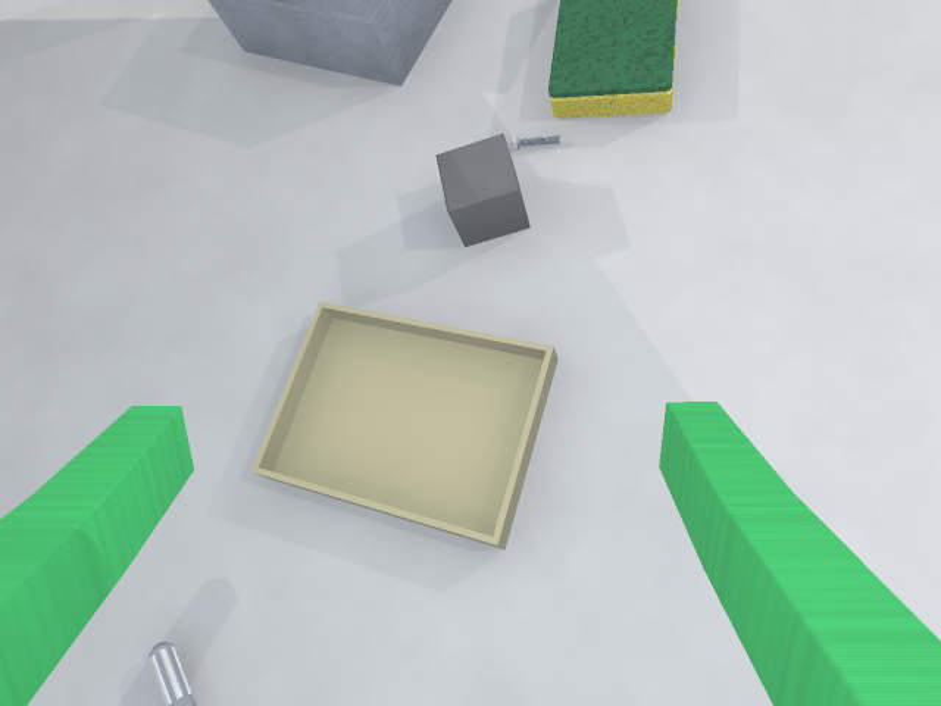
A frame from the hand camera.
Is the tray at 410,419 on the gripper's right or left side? left
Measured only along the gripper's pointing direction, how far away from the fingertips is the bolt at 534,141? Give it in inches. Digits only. 13
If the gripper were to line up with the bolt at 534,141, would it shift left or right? right
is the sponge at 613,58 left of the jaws no
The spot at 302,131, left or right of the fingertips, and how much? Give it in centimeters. 11 to the left
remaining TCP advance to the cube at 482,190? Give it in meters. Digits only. 0.28
